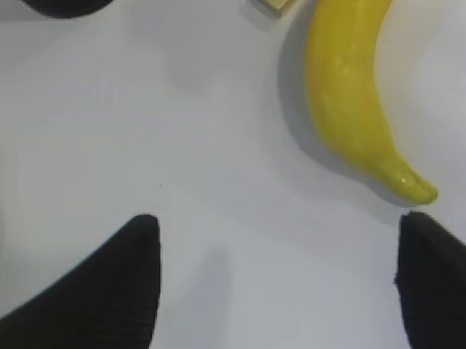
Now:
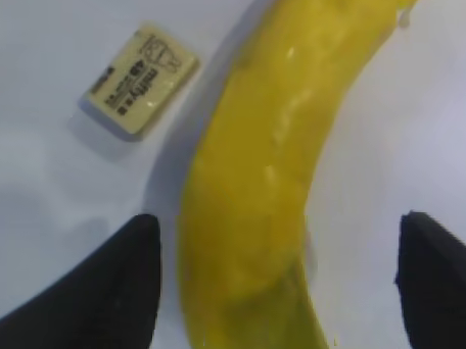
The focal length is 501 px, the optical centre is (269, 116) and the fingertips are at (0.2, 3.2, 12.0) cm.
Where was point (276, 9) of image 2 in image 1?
out of view
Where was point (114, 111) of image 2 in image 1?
out of view
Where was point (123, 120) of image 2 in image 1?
[272, 1]
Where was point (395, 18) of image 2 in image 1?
out of view
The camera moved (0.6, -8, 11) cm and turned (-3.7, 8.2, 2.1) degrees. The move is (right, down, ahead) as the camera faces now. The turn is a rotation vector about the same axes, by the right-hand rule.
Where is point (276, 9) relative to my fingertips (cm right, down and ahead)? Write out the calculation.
Match in image 1: out of view, so can't triangulate
Depth ≈ 14.0 cm
Right of the camera = (x - centre x) × depth / focal length = (276 - 269) × 14.0 / 501 = 0.2 cm
Down from the camera = (y - centre y) × depth / focal length = (9 - 116) × 14.0 / 501 = -3.0 cm
From the fingertips = (right, down, depth) - fingertips = (0.2, -3.0, 14.0) - (0.2, 3.2, 12.0) = (0.0, -6.2, 2.0) cm
If I closed now, would that point be between the fingertips? no
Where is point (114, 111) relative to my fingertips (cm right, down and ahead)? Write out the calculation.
Match in image 1: out of view, so can't triangulate
Depth ≈ 15.4 cm
Right of the camera = (x - centre x) × depth / focal length = (114 - 269) × 15.4 / 501 = -4.8 cm
Down from the camera = (y - centre y) × depth / focal length = (111 - 116) × 15.4 / 501 = -0.2 cm
From the fingertips = (right, down, depth) - fingertips = (-4.8, -0.2, 15.4) - (0.2, 3.2, 12.0) = (-5.0, -3.4, 3.4) cm
If I closed now, would that point be between the fingertips? no
